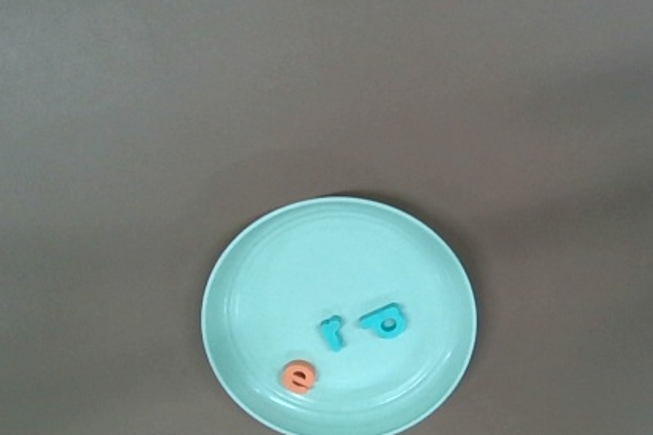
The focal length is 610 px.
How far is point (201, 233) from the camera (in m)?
0.435
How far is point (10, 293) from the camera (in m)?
0.443
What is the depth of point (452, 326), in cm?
45.4
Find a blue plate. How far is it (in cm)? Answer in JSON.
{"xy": [338, 284], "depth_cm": 44.8}
